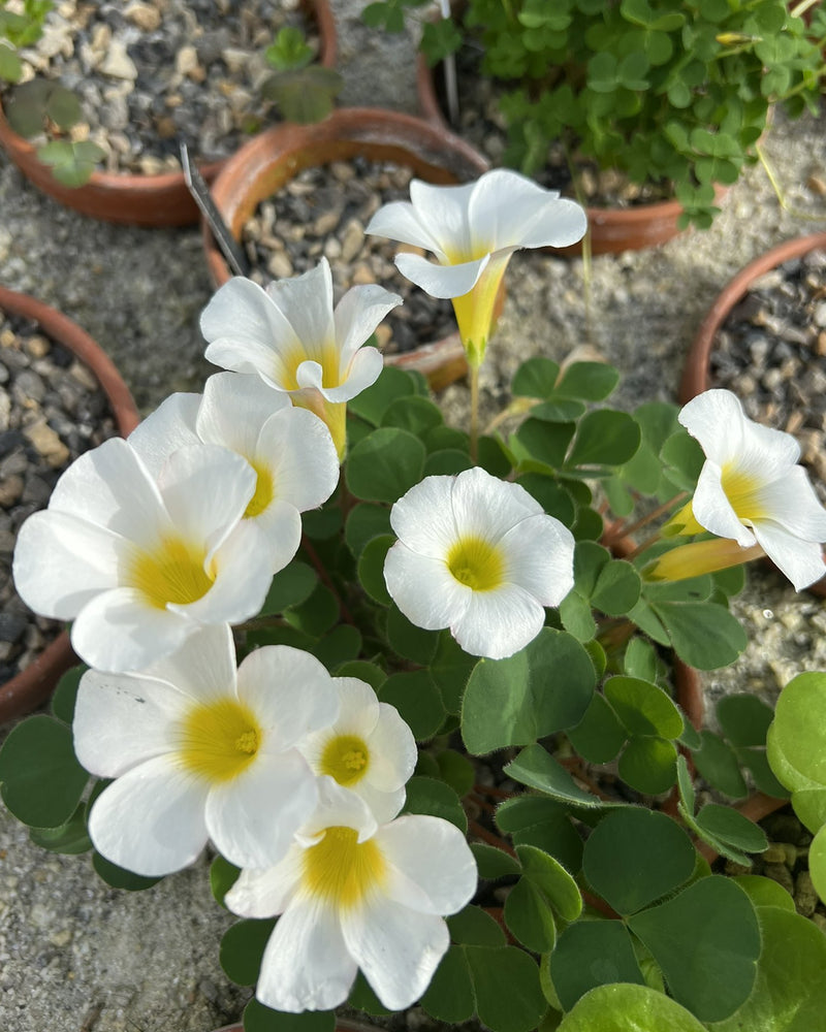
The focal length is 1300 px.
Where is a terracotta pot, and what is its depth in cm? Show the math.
Position in the image: (599, 218)
Opposite edges: (416, 88), (664, 243)
Size in pixels = √((664 − 416)² + (243 − 88)²) = 292 px
True size ≈ 9.0 cm
Depth = focal length × true size ÷ size in pixels = 1300 × 9.0 ÷ 292 = 40.1 cm
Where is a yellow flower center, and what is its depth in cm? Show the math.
Position in the image: (219, 740)
Opposite edges: (189, 770), (249, 709)
Size in pixels = √((249 − 189)² + (770 − 709)²) = 86 px
True size ≈ 1.5 cm
Depth = focal length × true size ÷ size in pixels = 1300 × 1.5 ÷ 86 = 22.7 cm
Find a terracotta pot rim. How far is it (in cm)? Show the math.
Position in the image: (313, 140)
Opposite edges: (263, 132), (466, 361)
Size in pixels = √((466 − 263)² + (361 − 132)²) = 306 px
True size ≈ 9.2 cm
Depth = focal length × true size ÷ size in pixels = 1300 × 9.2 ÷ 306 = 39.1 cm
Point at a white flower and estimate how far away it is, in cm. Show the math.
Position in the image: (201, 752)
Opposite edges: (90, 816), (331, 680)
Size in pixels = √((331 − 90)² + (816 − 680)²) = 277 px
True size ≈ 4.8 cm
Depth = focal length × true size ÷ size in pixels = 1300 × 4.8 ÷ 277 = 22.5 cm
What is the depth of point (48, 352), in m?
0.363
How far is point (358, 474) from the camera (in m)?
0.285
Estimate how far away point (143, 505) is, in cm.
22.9
